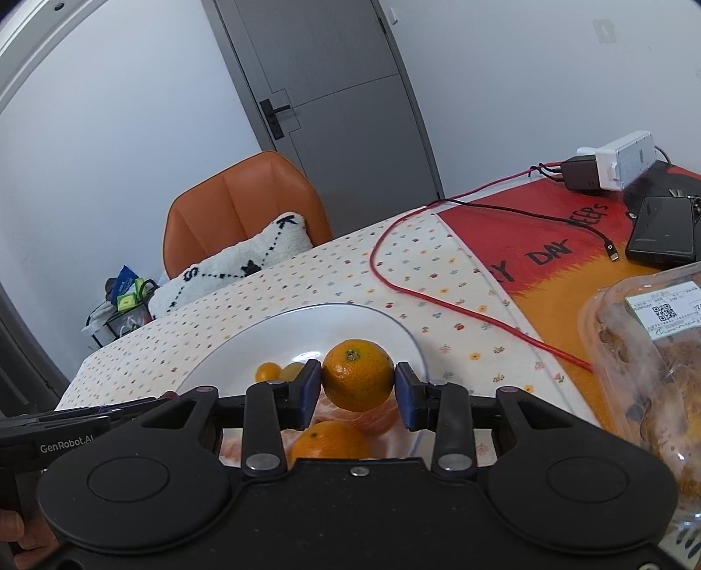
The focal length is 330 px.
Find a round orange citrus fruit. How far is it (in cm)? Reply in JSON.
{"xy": [359, 371], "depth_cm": 12.8}
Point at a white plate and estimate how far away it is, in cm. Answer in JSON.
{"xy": [298, 335], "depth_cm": 27.0}
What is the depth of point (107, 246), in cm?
166.3
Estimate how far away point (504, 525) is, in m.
0.038
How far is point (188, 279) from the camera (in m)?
0.756
